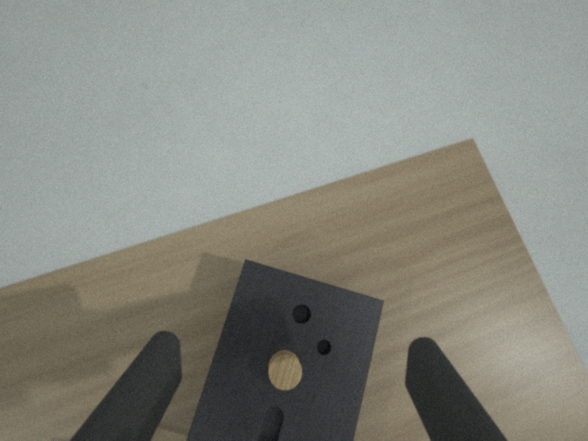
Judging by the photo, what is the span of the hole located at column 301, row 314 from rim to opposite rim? 10 millimeters
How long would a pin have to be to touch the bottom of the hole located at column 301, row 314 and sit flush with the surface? 17 millimeters
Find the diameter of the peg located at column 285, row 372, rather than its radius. 15 millimeters
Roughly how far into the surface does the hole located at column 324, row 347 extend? 11 millimeters
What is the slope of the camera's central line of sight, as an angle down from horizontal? 77°
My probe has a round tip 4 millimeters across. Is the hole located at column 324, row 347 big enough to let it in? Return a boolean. true
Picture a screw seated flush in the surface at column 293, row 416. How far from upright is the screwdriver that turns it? 0°
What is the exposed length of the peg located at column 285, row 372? 11 millimeters
